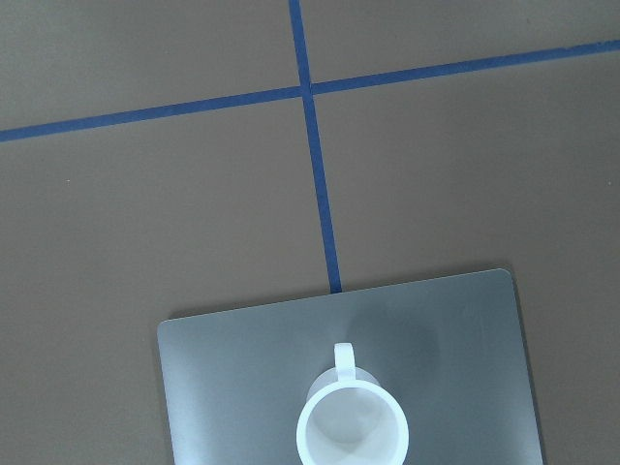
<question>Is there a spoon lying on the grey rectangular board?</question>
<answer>No, there is no spoon on the board.</answer>
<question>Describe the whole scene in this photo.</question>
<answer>A white mug with a handle sits on a grey rectangular board or mat near the bottom of the view. The surface beneath is a plain brownish grey, crossed by blue lines that meet above the board.</answer>
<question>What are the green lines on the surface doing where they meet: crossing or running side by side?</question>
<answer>Crossing, but the lines are blue.</answer>
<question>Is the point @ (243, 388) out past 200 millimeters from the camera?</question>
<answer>yes</answer>
